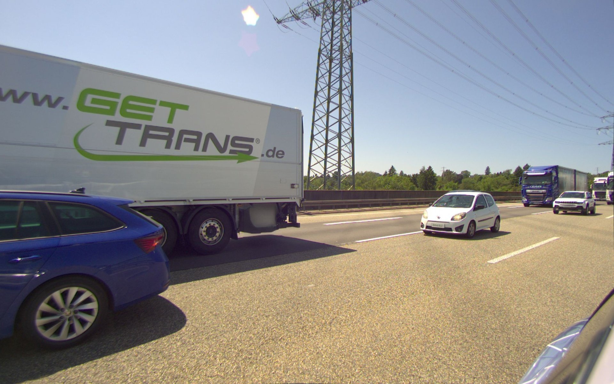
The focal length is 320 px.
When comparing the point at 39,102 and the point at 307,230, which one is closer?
the point at 39,102

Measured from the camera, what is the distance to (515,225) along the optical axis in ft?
45.6

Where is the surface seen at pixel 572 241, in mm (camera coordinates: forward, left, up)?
(9476, -8038, -1513)

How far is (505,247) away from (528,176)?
90.9ft

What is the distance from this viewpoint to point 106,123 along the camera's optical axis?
5.85 m

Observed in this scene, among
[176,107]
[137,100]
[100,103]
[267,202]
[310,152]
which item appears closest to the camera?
[100,103]

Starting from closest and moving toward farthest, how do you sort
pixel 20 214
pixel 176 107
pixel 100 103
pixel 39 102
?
pixel 20 214 → pixel 39 102 → pixel 100 103 → pixel 176 107

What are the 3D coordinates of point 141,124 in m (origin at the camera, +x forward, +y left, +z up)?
(6.28, 3.19, 1.22)

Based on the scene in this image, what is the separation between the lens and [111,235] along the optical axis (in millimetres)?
3290

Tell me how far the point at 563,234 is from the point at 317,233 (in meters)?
8.46

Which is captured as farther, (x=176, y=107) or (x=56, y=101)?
(x=176, y=107)

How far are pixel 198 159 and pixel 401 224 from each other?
9.69 metres

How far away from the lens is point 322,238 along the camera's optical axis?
31.7 ft

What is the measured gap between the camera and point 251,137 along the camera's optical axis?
788cm

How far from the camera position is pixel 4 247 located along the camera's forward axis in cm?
271

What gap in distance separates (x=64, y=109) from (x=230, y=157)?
320 cm

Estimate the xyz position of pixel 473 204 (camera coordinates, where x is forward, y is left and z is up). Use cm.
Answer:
(1043, -560, -51)

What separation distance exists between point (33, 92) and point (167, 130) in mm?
2139

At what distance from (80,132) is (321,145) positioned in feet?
166

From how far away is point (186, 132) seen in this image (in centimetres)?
683

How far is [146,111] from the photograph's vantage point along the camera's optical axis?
6313 millimetres

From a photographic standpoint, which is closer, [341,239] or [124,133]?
[124,133]

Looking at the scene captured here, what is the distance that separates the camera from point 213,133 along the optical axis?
23.6 feet
